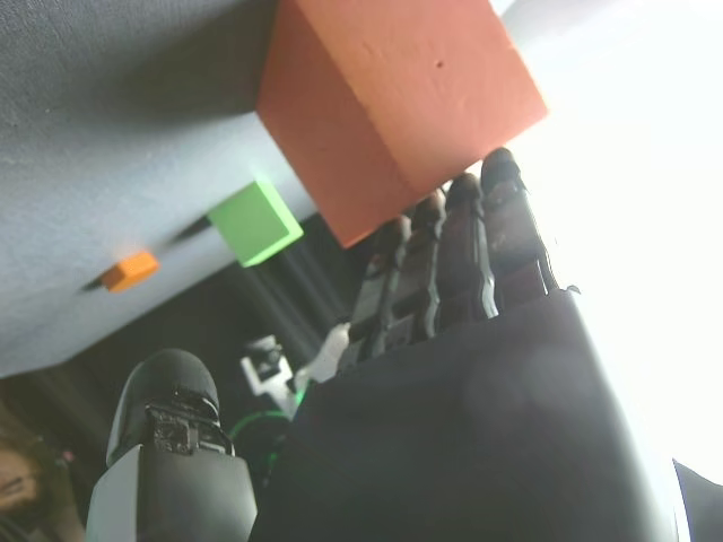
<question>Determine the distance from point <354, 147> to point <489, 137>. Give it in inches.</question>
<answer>That's roughly 2.4 inches.</answer>
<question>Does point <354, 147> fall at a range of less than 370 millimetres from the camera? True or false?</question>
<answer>True</answer>
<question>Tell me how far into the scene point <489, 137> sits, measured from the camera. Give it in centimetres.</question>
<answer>Maybe 16.6 centimetres.</answer>
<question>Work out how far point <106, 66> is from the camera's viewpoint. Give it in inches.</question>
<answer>I'd estimate 5.0 inches.</answer>
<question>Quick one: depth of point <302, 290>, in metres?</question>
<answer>Maybe 0.773 metres.</answer>
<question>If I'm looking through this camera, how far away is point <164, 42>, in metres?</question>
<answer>Its depth is about 0.133 metres.</answer>
